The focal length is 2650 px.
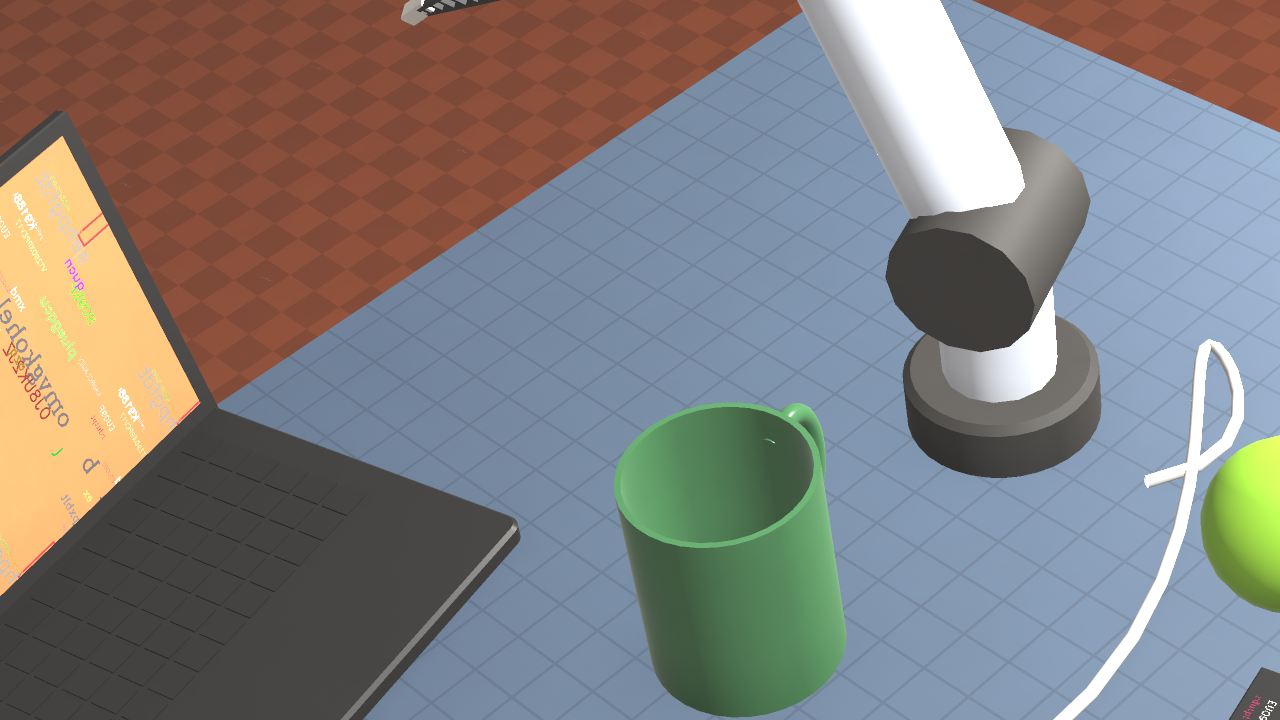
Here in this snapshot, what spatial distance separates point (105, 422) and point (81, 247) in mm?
91

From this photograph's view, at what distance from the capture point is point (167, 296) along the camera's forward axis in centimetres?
279.9

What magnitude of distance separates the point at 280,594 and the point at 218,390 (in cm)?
142.0

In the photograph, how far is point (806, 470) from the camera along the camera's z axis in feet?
3.86

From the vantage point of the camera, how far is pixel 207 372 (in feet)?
8.84

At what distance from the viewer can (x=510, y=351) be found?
140.3 cm

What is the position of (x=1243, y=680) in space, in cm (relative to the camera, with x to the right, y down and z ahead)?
(26.4, 14.0, 115.8)

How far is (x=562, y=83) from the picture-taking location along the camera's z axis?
2.98 meters

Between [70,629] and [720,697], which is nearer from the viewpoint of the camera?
[720,697]

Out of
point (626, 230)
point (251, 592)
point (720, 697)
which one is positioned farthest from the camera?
point (626, 230)

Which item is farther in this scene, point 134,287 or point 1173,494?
point 134,287

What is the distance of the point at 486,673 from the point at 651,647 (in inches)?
3.34

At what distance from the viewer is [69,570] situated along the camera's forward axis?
130.9cm

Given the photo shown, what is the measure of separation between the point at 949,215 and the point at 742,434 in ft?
0.45

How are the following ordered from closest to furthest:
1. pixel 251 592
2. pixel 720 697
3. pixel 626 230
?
pixel 720 697
pixel 251 592
pixel 626 230

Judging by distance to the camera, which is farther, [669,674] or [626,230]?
[626,230]

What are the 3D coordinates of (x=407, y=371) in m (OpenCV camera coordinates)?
(-0.123, 0.006, 1.404)

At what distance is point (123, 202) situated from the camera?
9.649 feet

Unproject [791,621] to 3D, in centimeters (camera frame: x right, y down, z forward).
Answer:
(6.6, 11.4, 115.6)

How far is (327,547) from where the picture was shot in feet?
4.25

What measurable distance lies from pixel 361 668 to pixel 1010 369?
335 mm

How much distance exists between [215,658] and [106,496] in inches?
5.25

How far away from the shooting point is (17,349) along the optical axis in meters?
1.28
